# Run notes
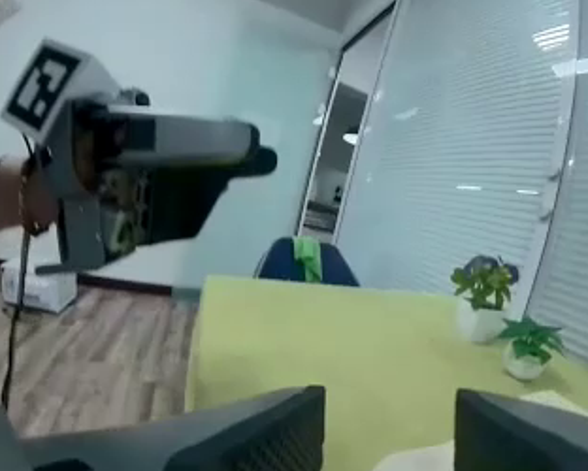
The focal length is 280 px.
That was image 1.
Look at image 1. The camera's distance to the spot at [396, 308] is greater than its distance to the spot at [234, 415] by 1.5 feet.
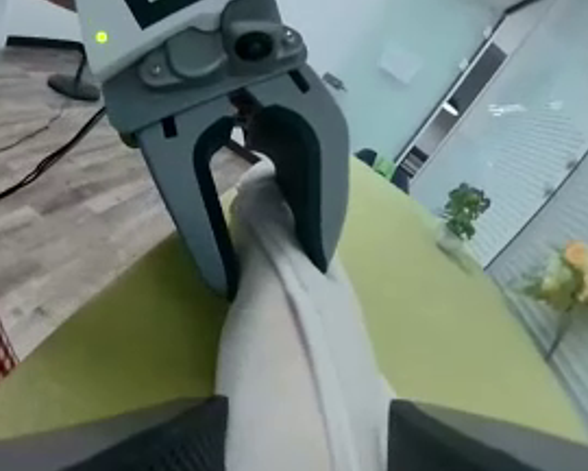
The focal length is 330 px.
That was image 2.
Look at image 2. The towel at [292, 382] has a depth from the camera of 0.4 feet.
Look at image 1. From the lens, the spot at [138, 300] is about 6.9 feet away.
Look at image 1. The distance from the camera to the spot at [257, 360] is 1.0 feet.
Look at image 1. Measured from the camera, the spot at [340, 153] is 7.6 feet away.
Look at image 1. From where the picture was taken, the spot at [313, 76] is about 7.2 feet away.
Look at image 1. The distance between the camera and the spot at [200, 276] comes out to 7.4 feet.
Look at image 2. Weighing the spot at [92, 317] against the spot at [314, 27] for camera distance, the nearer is the spot at [92, 317].
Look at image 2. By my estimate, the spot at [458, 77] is 7.5 feet from the camera.
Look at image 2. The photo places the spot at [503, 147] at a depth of 3.5 feet.
